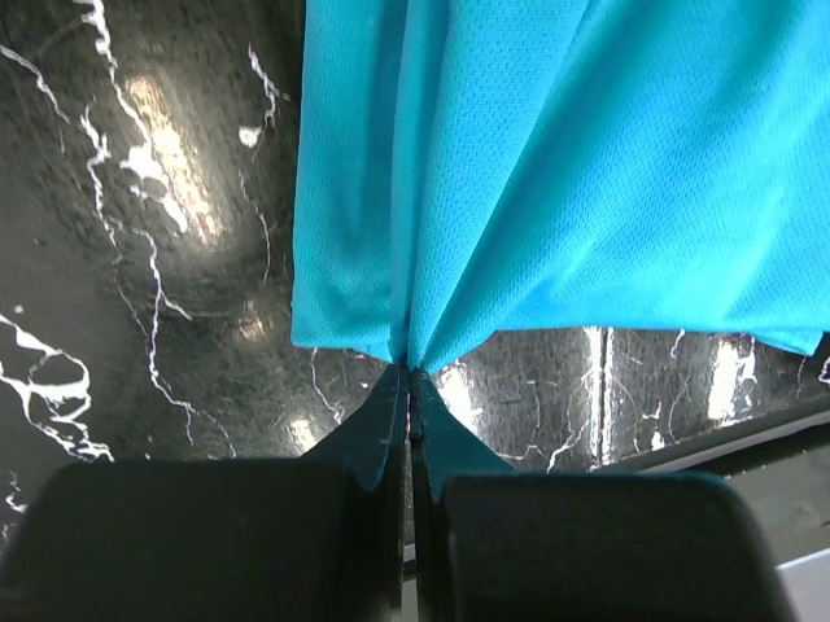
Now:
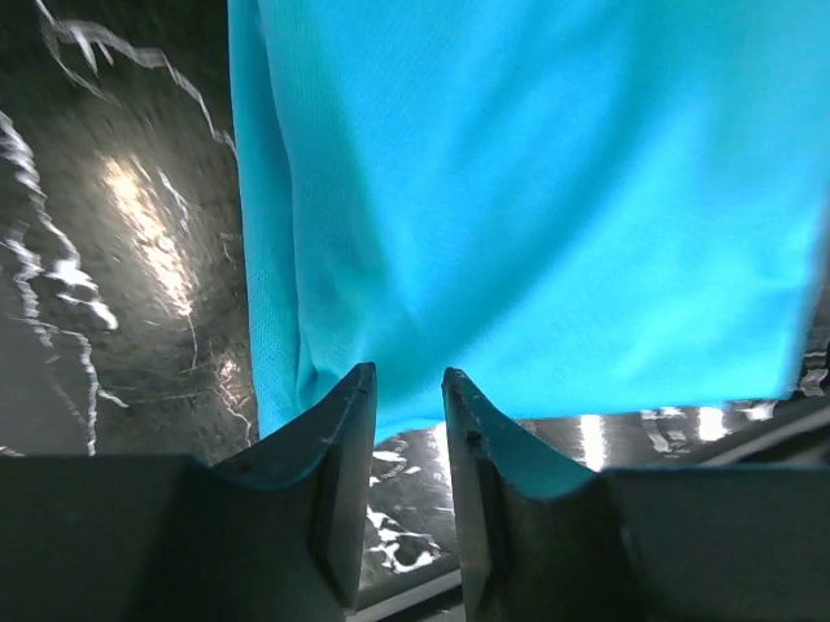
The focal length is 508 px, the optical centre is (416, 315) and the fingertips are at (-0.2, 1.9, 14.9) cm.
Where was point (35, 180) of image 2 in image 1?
[107, 47]
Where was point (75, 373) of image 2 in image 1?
[139, 277]
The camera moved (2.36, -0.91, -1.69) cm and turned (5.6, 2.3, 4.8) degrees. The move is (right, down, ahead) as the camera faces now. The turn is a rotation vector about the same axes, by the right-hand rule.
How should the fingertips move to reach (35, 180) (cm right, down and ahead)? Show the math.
Match in image 1: (107, 47)
Lens distortion: small
Without the rotation = (107, 47) rotated by (-5.6, -2.3, -4.8) degrees = (73, 128)
Parallax in y = 128 − 180 = -52 px
Pixels from centre = 128 − 315 = -187 px
Depth = (focal length × move down − pixels from centre × move ahead) ÷ parallax = (508 × (-0.91) − (-187) × (-1.69)) ÷ (-52) = (-462.28 − 316.03) ÷ (-52) = -778.31 ÷ (-52) = 15.0 cm
Right of the camera ≈ -11.4 cm
Down from the camera ≈ -4.1 cm
From the fingertips = (right, down, depth) − fingertips = (-11.4, -4.1, 15.0) − (-0.2, 1.9, 14.9) = (-11.2, -6.0, 0.1) cm
Between the fingers? no
